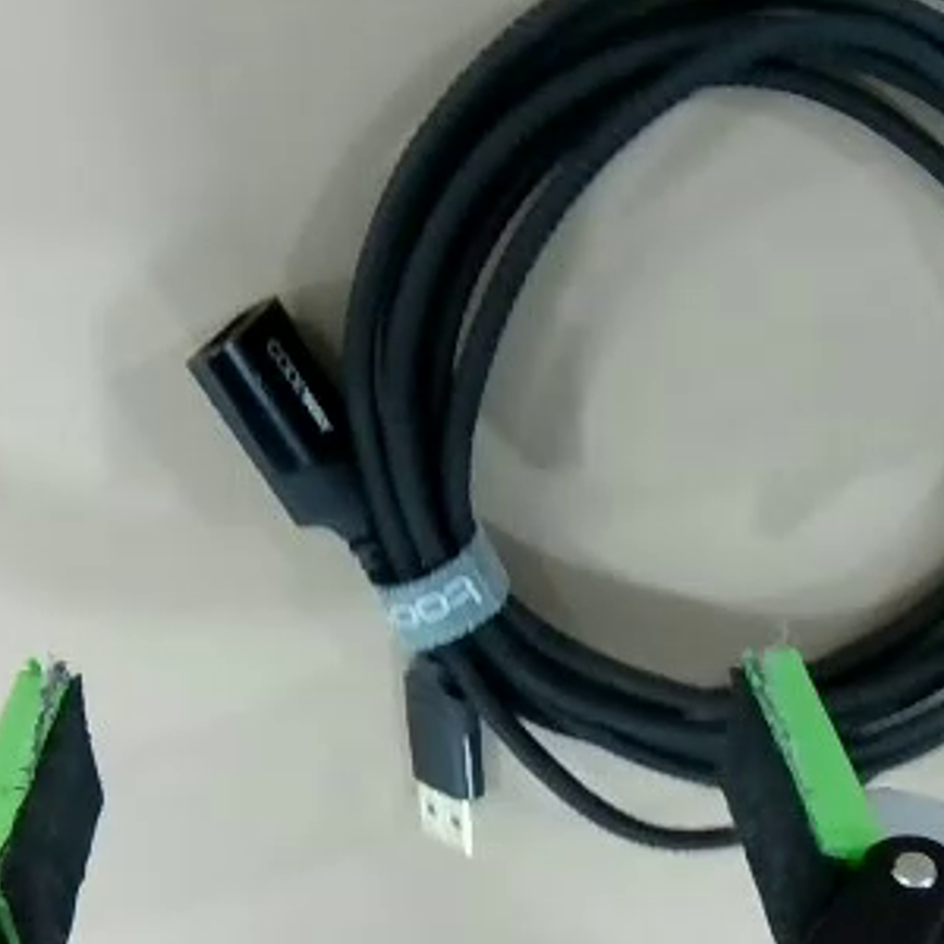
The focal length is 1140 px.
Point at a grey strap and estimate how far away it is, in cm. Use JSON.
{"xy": [442, 599], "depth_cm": 16.3}
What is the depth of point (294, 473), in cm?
16.0
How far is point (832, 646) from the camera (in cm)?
19.0
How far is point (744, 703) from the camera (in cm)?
13.0
